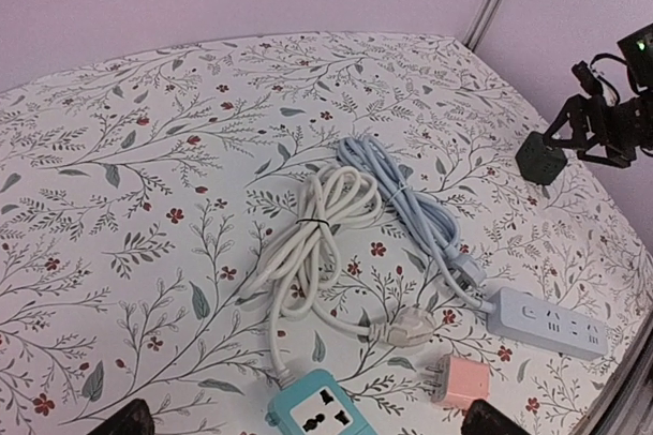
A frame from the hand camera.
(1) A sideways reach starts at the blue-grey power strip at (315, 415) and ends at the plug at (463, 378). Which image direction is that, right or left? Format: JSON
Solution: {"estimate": "right"}
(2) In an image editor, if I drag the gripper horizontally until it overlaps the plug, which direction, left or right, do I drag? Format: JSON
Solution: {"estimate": "right"}
